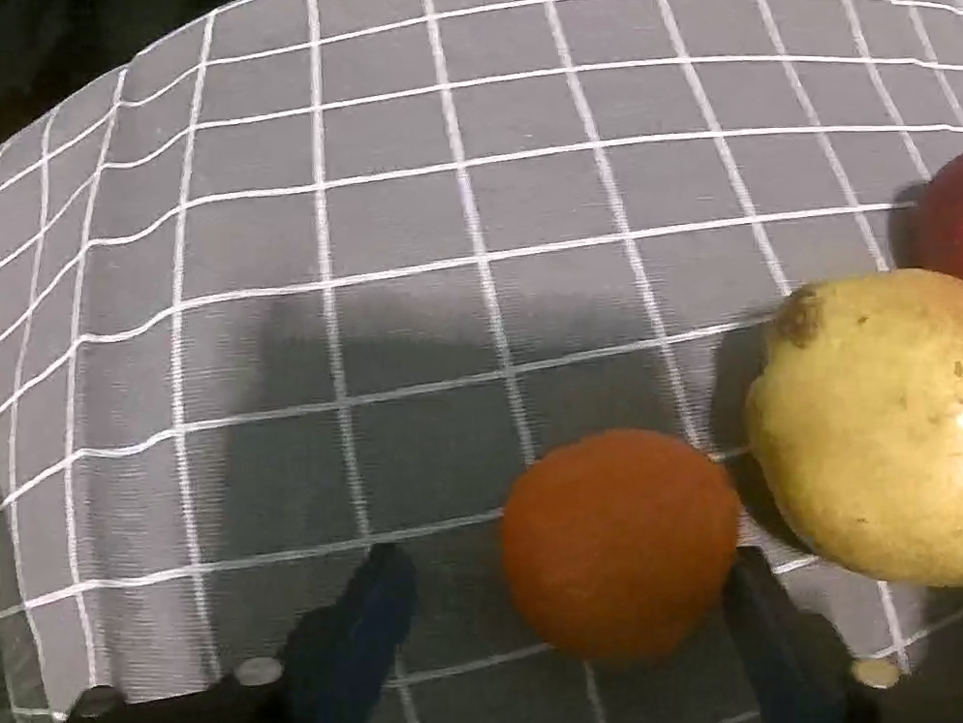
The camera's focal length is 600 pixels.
Turning the picture a quarter turn clockwise, is the yellow-green fruit located at (913, 442) then below or above the orange located at (622, 525)?
(A) above
(B) below
(B)

To put the yellow-green fruit located at (913, 442) on the opposite side of the orange located at (622, 525) in the camera's view, should it be moved right or left?
(A) right
(B) left
(B)

